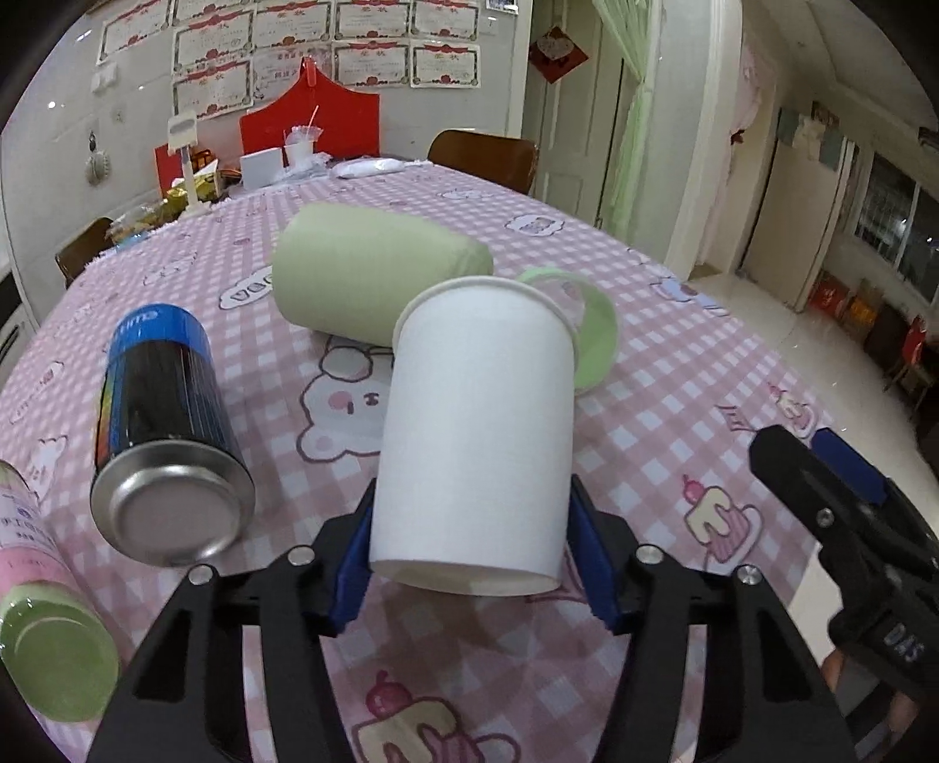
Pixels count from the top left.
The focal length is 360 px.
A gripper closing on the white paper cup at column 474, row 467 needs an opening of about 5.4 cm.
